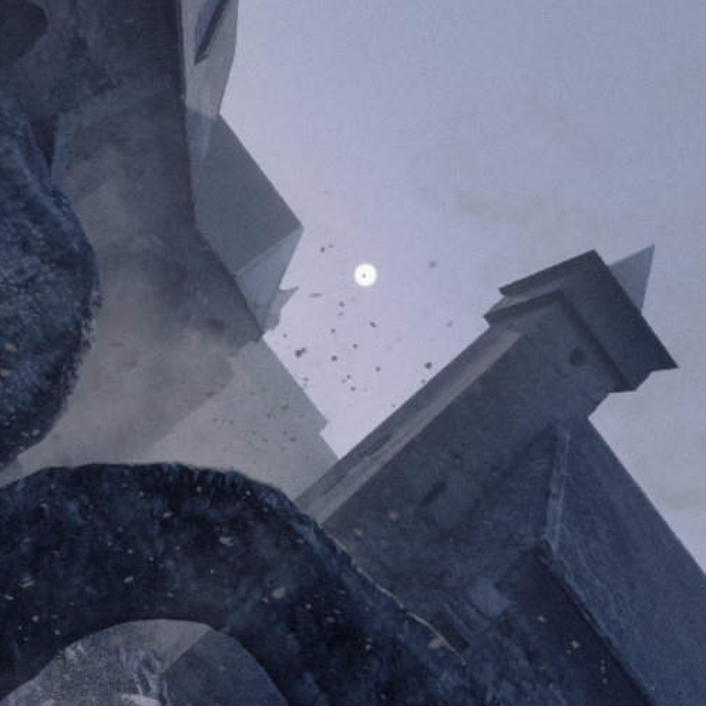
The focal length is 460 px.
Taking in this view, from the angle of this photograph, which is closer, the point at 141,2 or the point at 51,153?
the point at 141,2

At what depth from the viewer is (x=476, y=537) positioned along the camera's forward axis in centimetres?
1081

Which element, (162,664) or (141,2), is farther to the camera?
(162,664)

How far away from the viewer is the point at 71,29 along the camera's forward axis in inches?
243

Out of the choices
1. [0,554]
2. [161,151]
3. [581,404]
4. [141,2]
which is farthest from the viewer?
[581,404]

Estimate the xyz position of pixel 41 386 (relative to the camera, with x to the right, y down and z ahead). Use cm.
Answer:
(-364, 39, 521)

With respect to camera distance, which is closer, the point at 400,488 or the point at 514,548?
the point at 514,548

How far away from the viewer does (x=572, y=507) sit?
447 inches

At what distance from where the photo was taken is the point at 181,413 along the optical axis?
16.7 meters

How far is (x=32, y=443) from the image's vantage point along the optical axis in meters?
5.66

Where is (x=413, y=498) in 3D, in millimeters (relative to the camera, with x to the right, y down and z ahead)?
(1467, 3565, 11367)

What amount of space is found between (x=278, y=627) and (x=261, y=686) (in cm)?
707

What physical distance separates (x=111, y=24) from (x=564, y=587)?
1211 centimetres

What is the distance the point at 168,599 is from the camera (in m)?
4.12

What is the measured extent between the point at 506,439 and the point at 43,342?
1083cm

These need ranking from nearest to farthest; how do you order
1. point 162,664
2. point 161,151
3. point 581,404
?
point 162,664 → point 161,151 → point 581,404

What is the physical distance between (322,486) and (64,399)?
8.53 meters

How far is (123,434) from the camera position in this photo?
52.5 feet

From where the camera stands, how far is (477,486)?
1197 cm

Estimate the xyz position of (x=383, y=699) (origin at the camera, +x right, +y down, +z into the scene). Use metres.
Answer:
(0.28, 3.27, 4.43)

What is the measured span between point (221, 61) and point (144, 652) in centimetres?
1520

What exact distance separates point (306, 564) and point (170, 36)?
824cm

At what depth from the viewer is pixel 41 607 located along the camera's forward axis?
3.91 m
